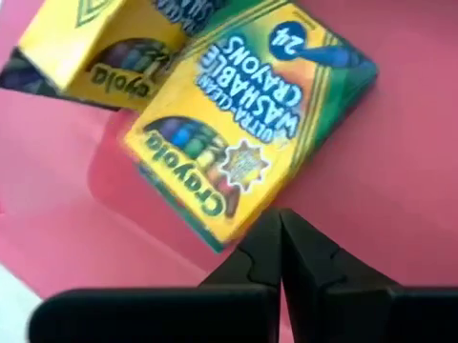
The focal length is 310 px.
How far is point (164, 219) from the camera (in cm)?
17.6
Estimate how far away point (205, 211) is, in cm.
12.3
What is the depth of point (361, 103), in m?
0.145
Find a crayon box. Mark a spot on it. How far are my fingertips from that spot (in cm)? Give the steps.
Where the fingertips would meet: at (282, 222), depth ~ 10.9 cm
Crayon box: at (234, 224), depth ~ 12.0 cm
Ahead = object depth - fingertip depth = 12.0 - 10.9 = 1.1 cm
Right of the fingertips ~ -1.8 cm
Down from the fingertips ~ 0.3 cm
Straight-line distance = sqrt(ahead**2 + right**2 + down**2) = sqrt(1.1**2 + (-1.8)**2 + 0.3**2) = 2.1 cm
